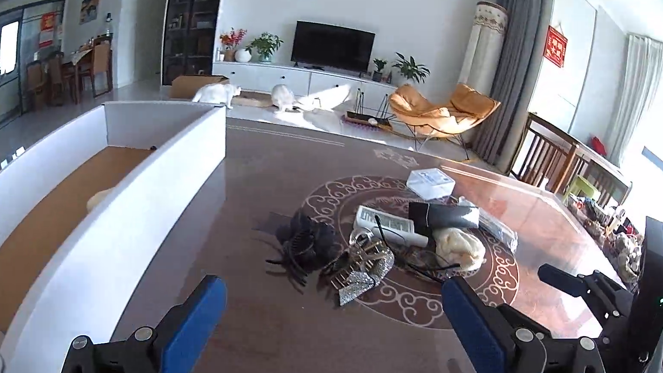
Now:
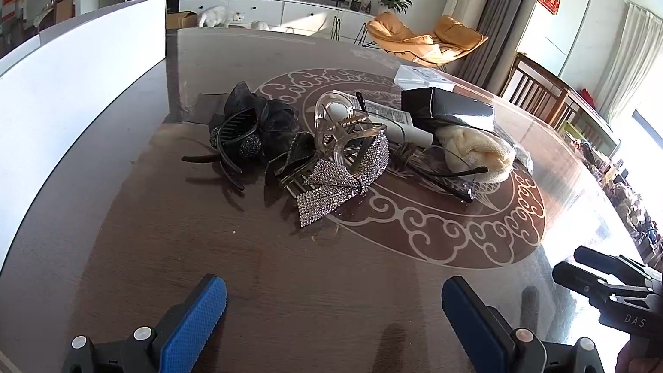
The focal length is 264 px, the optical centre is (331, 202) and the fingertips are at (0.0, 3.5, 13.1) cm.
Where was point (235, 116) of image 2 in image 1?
[298, 234]
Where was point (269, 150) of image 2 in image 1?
[322, 259]
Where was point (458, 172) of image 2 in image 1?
[441, 267]
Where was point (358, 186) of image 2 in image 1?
[373, 282]
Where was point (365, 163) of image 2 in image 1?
[378, 269]
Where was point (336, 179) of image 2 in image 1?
[361, 279]
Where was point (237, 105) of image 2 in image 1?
[298, 225]
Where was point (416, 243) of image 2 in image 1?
[407, 315]
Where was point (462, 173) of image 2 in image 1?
[444, 267]
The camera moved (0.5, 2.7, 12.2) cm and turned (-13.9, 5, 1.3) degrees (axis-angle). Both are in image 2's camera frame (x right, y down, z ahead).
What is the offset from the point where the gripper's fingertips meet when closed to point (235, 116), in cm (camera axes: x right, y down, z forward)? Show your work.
In image 1: (298, 234)
Lens distortion: too large to triangulate
Depth by eye ≈ 16.9 cm
Right of the camera ≈ -6.7 cm
Down from the camera ≈ -6.0 cm
Offset = (right, down, depth) − fingertips = (-6.7, -6.0, 16.9) − (0.0, 3.5, 13.1) = (-6.7, -9.5, 3.8) cm
Would closing now pinch that exact spot? no
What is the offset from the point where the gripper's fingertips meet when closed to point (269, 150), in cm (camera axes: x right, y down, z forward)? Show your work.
In image 1: (322, 259)
Lens distortion: small
Without the rotation = (322, 259) rotated by (13.9, -5, -1.3) degrees = (300, 195)
Shift in y = 195 − 150 = 45 px
Pixels from centre = 195 − 202 = -7 px
Depth = (focal length × move down − pixels from centre × move ahead) / shift = (264 × 2.7 − (-7) × 12.2) / 45 = (712.8 − (-85.4)) / 45 = 798.2 / 45 = 17.7 cm
Right of the camera ≈ -4.3 cm
Down from the camera ≈ -3.6 cm
Offset = (right, down, depth) − fingertips = (-4.3, -3.6, 17.7) − (0.0, 3.5, 13.1) = (-4.3, -7.1, 4.6) cm
Would closing now pinch that exact spot? no
